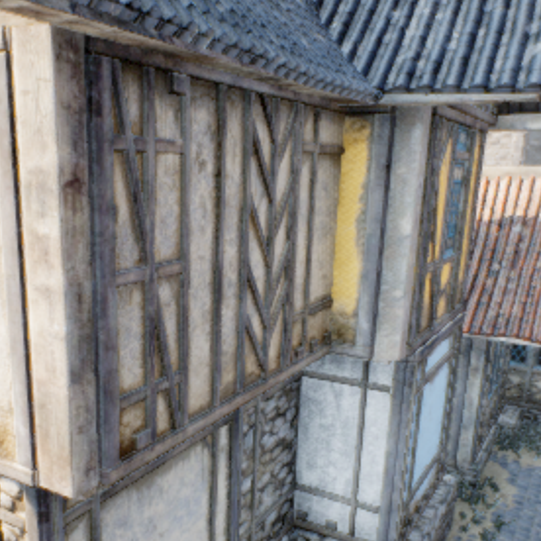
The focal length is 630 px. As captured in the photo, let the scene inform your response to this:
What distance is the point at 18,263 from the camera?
3.97 m

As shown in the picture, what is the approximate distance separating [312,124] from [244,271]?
200 centimetres

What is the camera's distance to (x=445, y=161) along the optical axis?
340 inches

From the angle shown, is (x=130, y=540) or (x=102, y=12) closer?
(x=102, y=12)

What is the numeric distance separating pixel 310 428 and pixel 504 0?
5676mm

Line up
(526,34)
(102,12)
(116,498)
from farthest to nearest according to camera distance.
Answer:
(526,34) → (116,498) → (102,12)

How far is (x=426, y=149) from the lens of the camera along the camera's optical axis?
7673 mm

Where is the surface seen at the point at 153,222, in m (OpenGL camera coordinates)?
(-0.85, 0.33, -4.51)

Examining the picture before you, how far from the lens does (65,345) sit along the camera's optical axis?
3.92 metres

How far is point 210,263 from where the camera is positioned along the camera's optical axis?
5.34m

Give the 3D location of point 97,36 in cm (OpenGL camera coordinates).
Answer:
(-100, 131, -368)

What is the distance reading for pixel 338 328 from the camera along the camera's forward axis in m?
8.01

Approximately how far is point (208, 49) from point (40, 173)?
141 cm

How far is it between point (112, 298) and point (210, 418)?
5.97 feet

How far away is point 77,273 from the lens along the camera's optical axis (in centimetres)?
395

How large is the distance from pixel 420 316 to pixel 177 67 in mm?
4964

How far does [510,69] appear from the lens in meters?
6.58

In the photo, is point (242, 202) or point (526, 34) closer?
point (242, 202)

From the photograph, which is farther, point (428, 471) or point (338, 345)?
point (428, 471)

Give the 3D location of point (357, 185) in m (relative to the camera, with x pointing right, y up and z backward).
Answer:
(0.99, 0.96, -7.72)

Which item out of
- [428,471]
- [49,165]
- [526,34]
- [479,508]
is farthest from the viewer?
[479,508]

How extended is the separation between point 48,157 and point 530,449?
14.2 meters

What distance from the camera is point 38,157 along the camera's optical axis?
12.5ft
